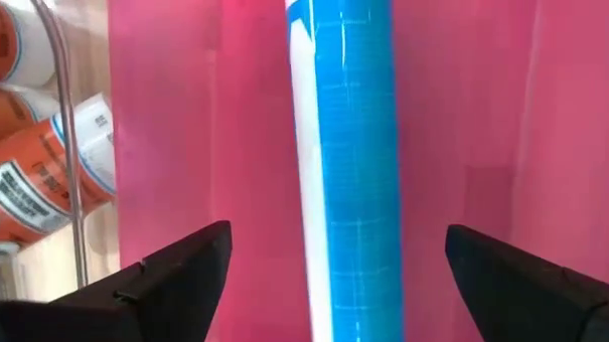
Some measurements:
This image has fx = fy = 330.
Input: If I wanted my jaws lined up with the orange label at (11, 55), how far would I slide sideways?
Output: Something like 7.0 in to the left.
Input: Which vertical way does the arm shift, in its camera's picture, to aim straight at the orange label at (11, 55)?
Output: Up, in the camera frame.
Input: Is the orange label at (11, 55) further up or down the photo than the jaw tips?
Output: In the photo, the orange label at (11, 55) appears further up.
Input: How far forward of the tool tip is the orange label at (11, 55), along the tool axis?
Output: About 3.7 in along the axis.
